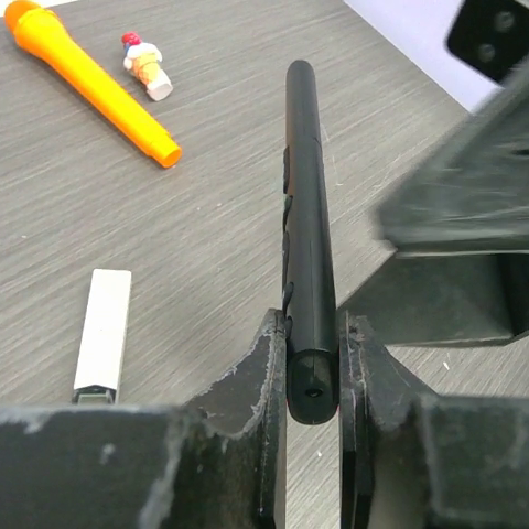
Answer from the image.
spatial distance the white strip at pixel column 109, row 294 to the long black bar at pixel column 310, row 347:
32.5 centimeters
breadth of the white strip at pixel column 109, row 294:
3.0 centimeters
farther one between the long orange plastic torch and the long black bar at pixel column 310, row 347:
The long orange plastic torch
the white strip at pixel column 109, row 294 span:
9.5 centimeters
